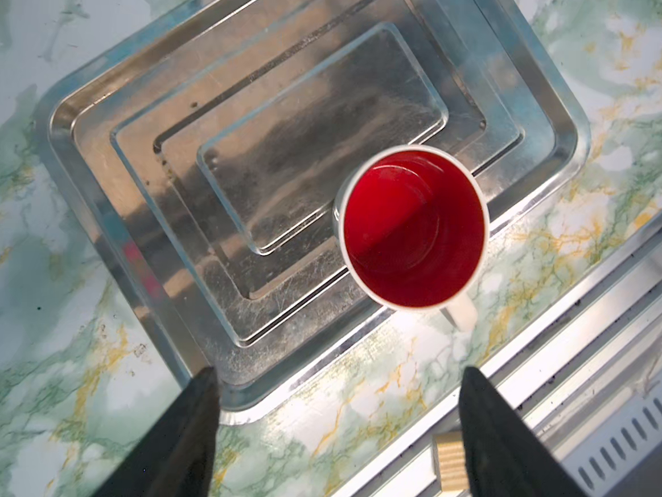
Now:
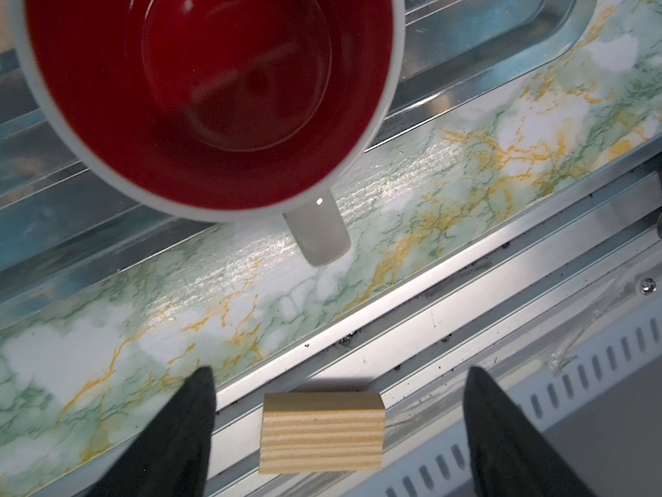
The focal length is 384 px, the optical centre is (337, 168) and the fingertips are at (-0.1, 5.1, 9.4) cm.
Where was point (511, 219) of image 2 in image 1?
[575, 284]
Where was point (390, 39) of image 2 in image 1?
[475, 193]
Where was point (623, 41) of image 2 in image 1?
[619, 151]
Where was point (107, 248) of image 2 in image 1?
[335, 343]
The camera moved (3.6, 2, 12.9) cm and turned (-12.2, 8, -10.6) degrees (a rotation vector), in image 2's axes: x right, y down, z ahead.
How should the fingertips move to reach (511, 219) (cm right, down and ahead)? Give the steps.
Same point in image 1: (575, 284)
Lens distortion: small, but non-square pixels can throw off triangulation
Depth ≈ 20.6 cm
Right of the camera = (x - centre x) · depth / focal length = (511 - 337) · 20.6 / 384 = 9.3 cm
Down from the camera = (y - centre y) · depth / focal length = (219 - 168) · 20.6 / 384 = 2.7 cm
Offset = (right, down, depth) - fingertips = (9.3, 2.7, 20.6) - (-0.1, 5.1, 9.4) = (9.4, -2.4, 11.2) cm
Would closing now pinch that exact spot? no
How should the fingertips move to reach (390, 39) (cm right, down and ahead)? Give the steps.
Same point in image 1: (475, 193)
Lens distortion: small, but non-square pixels can throw off triangulation
Depth ≈ 9.3 cm
Right of the camera ≈ 1.3 cm
Down from the camera ≈ -2.9 cm
Offset = (right, down, depth) - fingertips = (1.3, -2.9, 9.3) - (-0.1, 5.1, 9.4) = (1.4, -8.0, -0.1) cm
Would closing now pinch that exact spot? no
